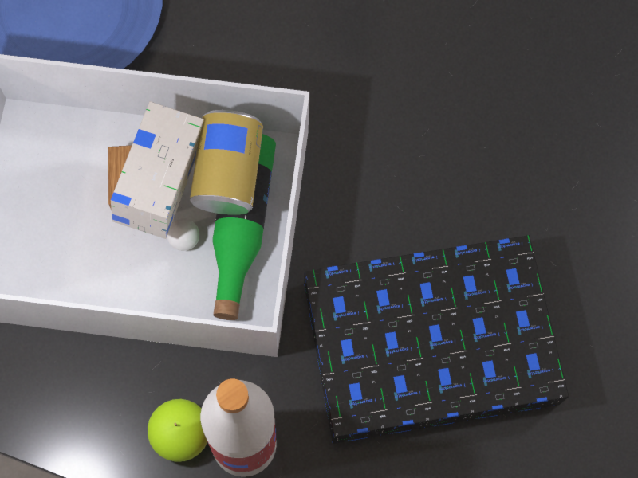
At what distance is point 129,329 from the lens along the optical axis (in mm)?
1374

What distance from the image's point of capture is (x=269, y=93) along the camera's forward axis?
1406mm

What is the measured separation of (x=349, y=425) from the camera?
1338 mm

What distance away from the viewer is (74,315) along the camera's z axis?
52.77 inches

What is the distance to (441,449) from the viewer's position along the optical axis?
138.5 centimetres

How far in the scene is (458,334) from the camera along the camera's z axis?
1375 millimetres

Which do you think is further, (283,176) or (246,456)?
(283,176)

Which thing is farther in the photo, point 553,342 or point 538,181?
point 538,181

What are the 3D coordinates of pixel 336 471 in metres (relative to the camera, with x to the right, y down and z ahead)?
(0.021, 0.274, 1.374)

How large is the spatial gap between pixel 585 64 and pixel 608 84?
41 mm

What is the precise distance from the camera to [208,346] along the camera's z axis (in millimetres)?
1410

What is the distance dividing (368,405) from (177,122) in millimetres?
398

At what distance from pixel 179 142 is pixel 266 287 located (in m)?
0.216

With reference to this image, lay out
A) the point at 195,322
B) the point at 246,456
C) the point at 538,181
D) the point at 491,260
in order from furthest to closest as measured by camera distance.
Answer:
the point at 538,181, the point at 491,260, the point at 195,322, the point at 246,456

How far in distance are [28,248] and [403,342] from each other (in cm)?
48.0

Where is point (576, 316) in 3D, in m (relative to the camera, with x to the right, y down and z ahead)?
(0.319, 0.096, 1.442)

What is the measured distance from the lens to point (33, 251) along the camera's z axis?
145.0 centimetres
